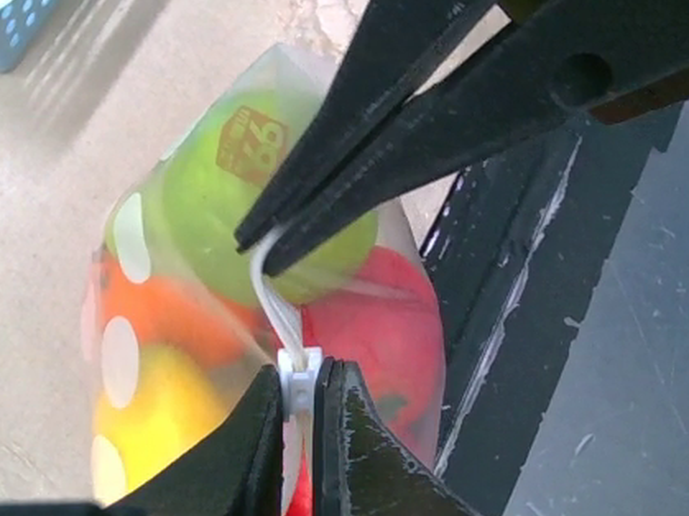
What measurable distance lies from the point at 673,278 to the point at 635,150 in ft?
0.299

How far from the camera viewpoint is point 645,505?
1.425 ft

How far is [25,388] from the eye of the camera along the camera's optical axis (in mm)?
361

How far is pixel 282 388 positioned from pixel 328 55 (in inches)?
13.77

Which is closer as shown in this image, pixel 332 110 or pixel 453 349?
pixel 332 110

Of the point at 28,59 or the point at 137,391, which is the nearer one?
the point at 137,391

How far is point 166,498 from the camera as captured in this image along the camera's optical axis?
0.078 metres

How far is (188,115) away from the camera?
412 mm

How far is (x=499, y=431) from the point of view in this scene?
418mm

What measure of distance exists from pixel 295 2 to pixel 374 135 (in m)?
0.351

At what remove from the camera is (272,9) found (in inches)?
17.30

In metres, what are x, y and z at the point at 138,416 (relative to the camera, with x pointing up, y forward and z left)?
(-0.045, 0.201, 0.058)

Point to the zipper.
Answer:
(273, 301)

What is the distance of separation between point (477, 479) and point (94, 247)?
0.828ft

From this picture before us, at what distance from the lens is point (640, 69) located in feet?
0.309

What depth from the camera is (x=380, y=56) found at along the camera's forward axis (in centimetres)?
11.3

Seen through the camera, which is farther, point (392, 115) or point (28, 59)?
point (28, 59)

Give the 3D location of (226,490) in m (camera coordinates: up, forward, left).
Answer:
(-0.027, 0.081, 0.014)
